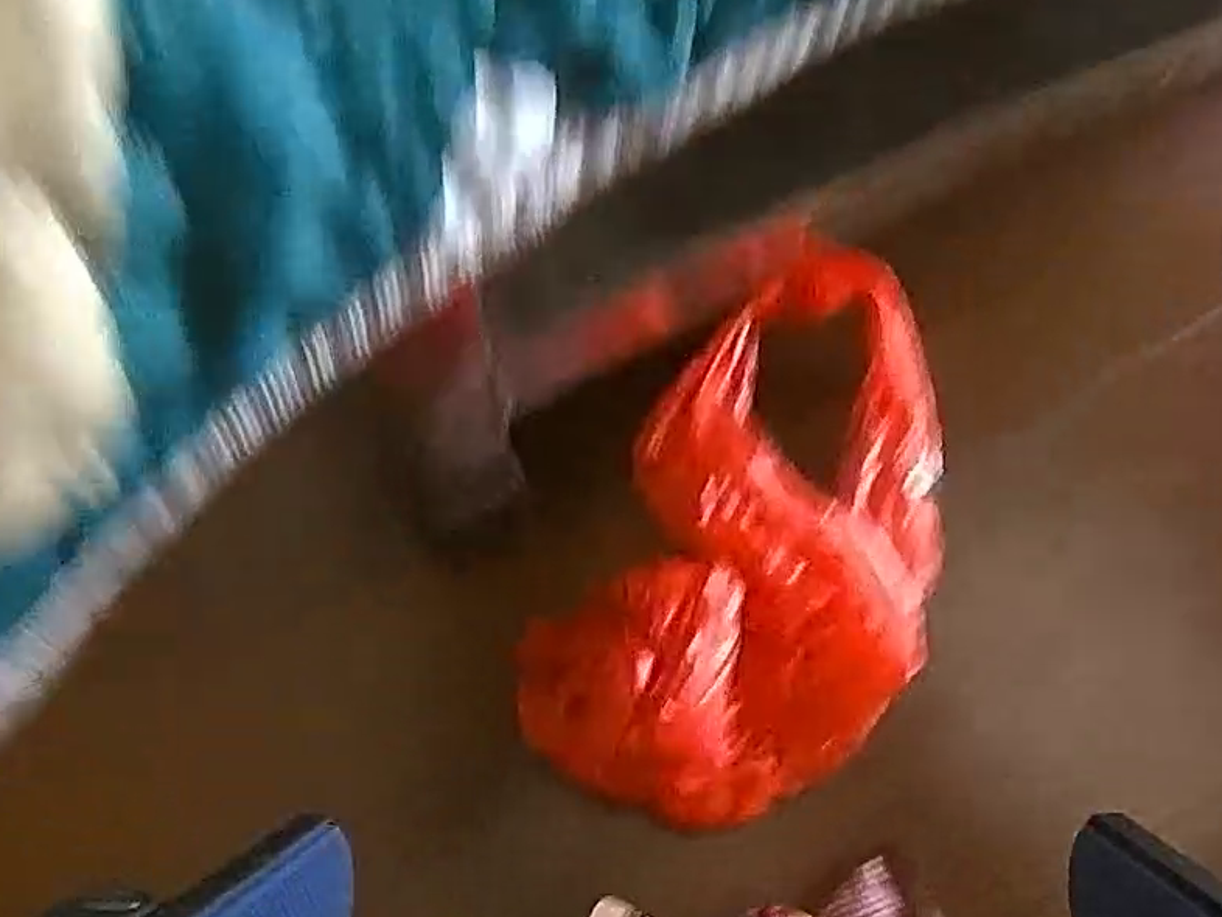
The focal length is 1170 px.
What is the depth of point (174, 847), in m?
0.35
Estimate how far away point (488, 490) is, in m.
0.36
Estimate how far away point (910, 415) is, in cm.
39.4
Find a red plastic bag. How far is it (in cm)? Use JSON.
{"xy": [711, 681], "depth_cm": 34.1}
